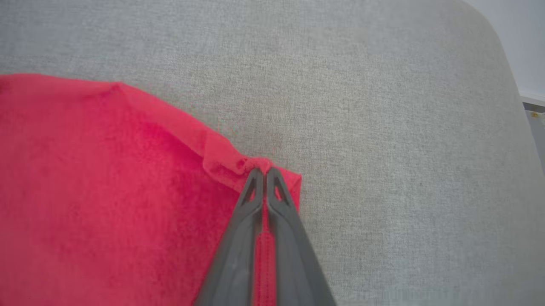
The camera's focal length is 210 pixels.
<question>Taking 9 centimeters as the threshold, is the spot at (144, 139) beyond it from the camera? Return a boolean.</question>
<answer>true</answer>
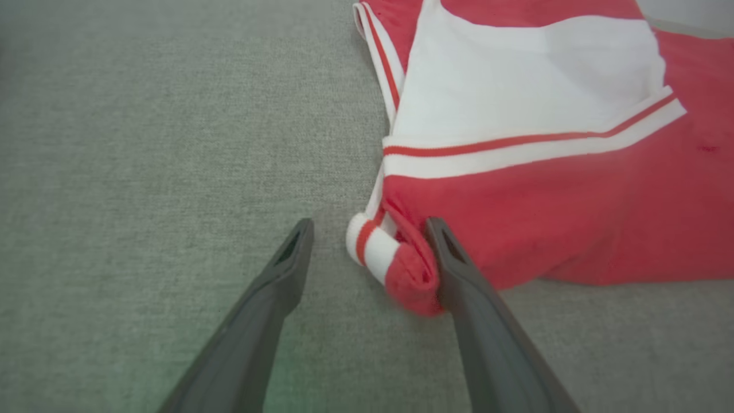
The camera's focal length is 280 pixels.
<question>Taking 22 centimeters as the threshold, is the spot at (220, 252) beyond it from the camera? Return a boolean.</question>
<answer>false</answer>
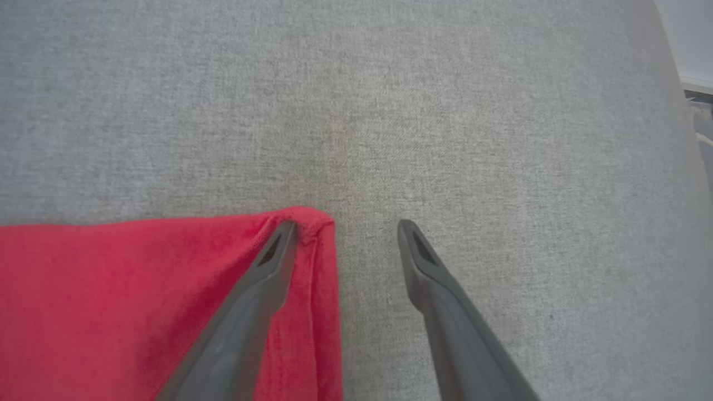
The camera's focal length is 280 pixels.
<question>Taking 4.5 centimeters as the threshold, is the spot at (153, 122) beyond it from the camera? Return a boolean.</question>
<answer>true</answer>
